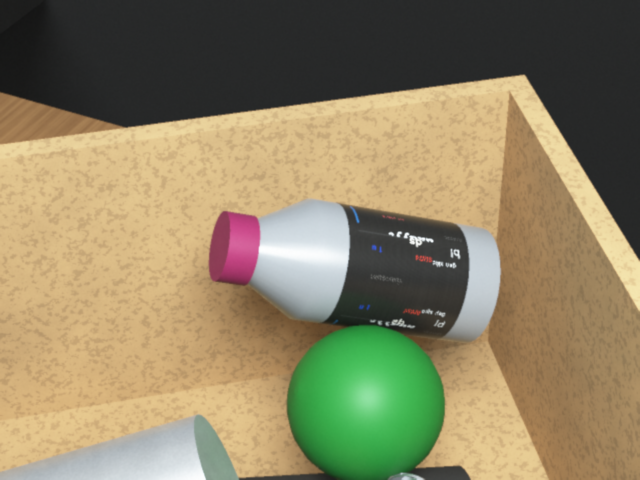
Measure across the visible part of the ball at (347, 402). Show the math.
Actual span ≈ 6.5 cm
Endpoints: (286, 402), (444, 402)
Apparent span = 444 − 286 = 158 px
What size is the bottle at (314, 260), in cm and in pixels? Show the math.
Actual span ≈ 12.5 cm
Endpoints: (210, 245), (498, 287)
Apparent span = √((498 − 210)² + (287 − 245)²) = 291 px
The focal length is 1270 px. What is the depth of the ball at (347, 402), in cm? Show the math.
Depth = focal length × actual span / apparent span = 1270 × 6.5 / 158 = 52.2 cm
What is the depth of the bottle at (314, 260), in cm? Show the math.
Depth = focal length × actual span / apparent span = 1270 × 12.5 / 291 = 54.6 cm
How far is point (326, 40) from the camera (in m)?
2.312
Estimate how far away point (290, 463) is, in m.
0.649
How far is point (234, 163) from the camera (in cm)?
60.2
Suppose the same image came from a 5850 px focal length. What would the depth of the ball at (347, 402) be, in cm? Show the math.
Depth = focal length × actual span / apparent span = 5850 × 6.5 / 158 = 240.7 cm
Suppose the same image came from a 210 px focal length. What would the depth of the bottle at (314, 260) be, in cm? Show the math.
Depth = focal length × actual span / apparent span = 210 × 12.5 / 291 = 9.0 cm
